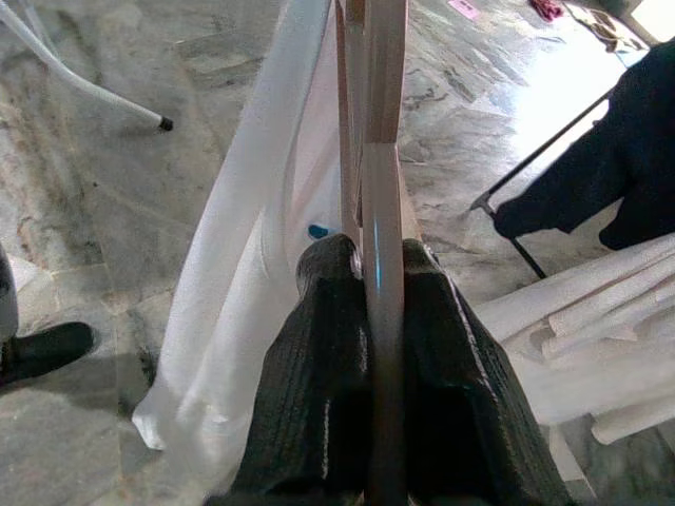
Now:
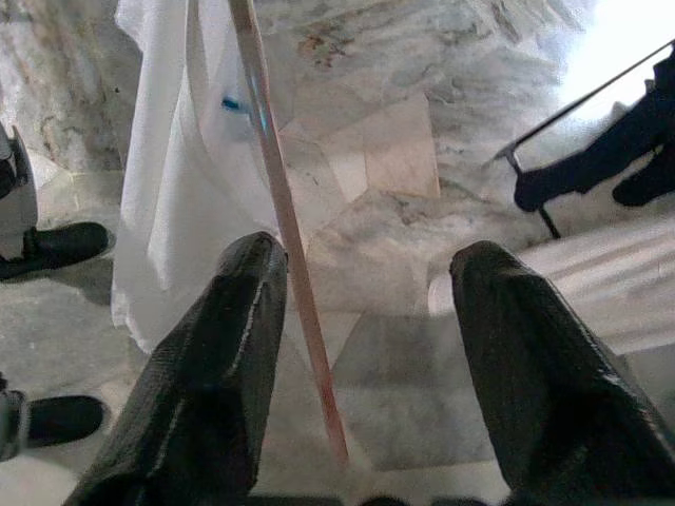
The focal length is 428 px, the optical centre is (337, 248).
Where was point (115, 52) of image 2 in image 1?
[92, 148]
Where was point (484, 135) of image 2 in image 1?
[457, 188]
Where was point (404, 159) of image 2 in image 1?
hidden
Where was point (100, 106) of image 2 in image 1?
[79, 202]
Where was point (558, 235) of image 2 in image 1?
[543, 275]
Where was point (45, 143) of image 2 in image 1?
[23, 245]
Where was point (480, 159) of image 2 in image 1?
[457, 211]
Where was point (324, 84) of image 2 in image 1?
hidden
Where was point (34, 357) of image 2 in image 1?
[12, 483]
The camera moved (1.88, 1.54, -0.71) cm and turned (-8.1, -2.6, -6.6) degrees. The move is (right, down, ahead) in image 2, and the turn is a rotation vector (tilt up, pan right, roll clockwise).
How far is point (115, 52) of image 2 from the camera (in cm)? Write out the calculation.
Match in image 1: (92, 148)
Lens distortion: small
Corrected for the turn = (92, 148) rotated by (8.1, 2.6, 6.6) degrees = (123, 57)
Parallax in x = 123 - 115 = 8 px, too small to triangulate
Estimated depth ≈ 89.9 cm
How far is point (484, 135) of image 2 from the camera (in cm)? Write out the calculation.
Match in image 1: (457, 188)
Lens distortion: small
Corrected for the turn = (457, 188) rotated by (8.1, 2.6, 6.6) degrees = (492, 140)
Parallax in x = 492 - 484 = 8 px, too small to triangulate
Estimated depth ≈ 119.2 cm
